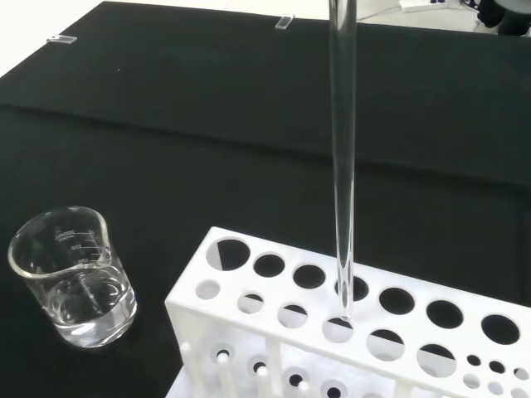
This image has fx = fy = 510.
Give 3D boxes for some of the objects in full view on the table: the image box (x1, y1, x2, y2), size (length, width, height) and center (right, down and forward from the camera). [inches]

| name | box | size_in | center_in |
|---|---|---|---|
| glass beaker | [8, 206, 137, 348] | [2.7, 2.6, 3.8] | [-5.7, 2.5, 15.5] |

